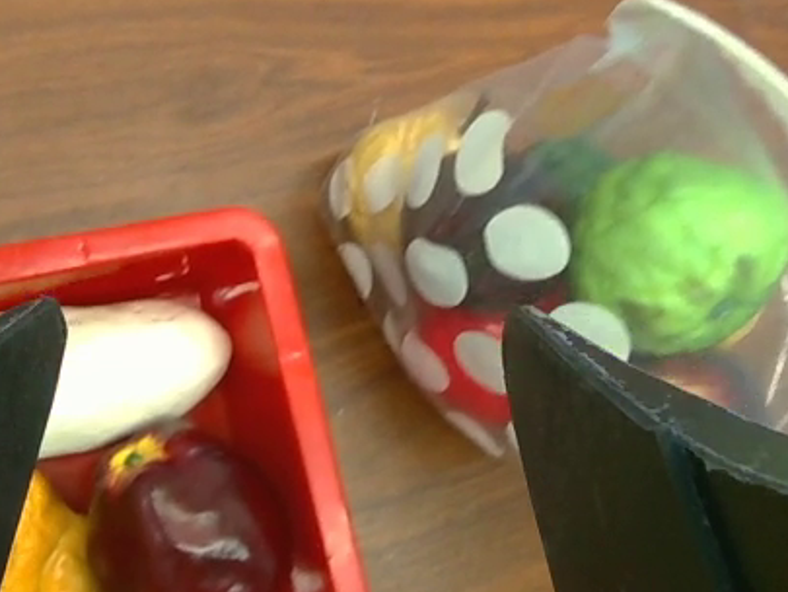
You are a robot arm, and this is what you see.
Let's figure out how wide the green fruit seen at <683, 238> is. (in meters) Answer: 0.068 meters.
Find the distance between the green fruit seen at <683, 238> and the camera. (in meters) Answer: 0.252 meters.
